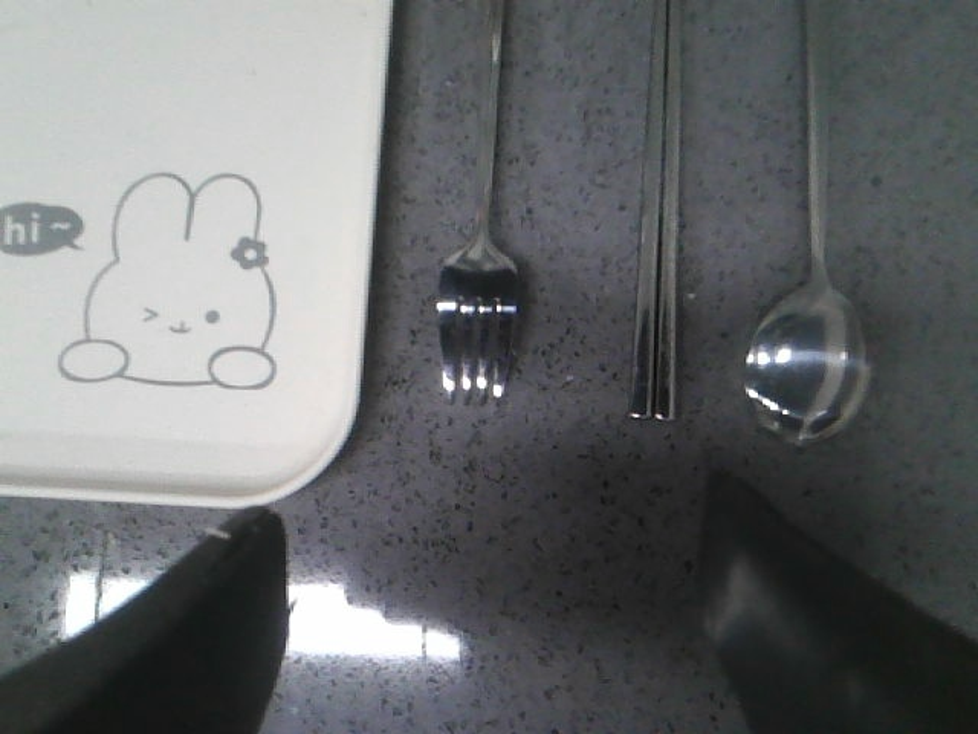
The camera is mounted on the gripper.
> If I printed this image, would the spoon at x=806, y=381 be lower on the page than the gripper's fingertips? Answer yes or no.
No.
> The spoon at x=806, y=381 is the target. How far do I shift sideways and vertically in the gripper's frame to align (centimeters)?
Right: 9.6 cm; down: 2.1 cm.
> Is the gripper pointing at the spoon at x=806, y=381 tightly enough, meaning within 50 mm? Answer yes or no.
No.
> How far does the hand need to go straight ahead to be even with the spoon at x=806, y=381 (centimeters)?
About 11.8 cm.
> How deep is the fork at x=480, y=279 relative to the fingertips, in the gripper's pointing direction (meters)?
About 0.134 m.
